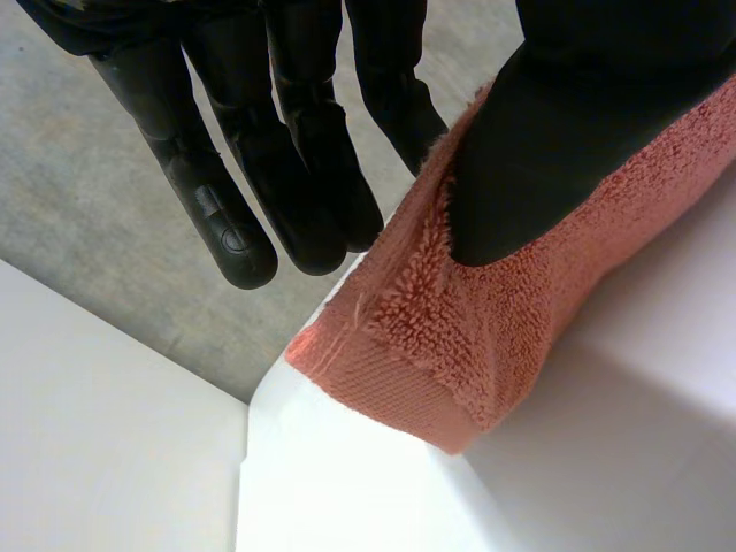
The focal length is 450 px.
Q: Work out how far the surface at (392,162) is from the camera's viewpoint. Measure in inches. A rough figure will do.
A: It's about 26 in away.
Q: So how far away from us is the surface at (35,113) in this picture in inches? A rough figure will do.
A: Around 22 in.
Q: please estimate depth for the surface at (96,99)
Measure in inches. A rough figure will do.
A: Close to 22 in.
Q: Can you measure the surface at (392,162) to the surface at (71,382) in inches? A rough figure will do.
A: It's about 19 in.
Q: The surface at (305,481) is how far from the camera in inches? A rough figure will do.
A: Somewhere near 15 in.
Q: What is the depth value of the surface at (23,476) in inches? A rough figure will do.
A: 14 in, roughly.
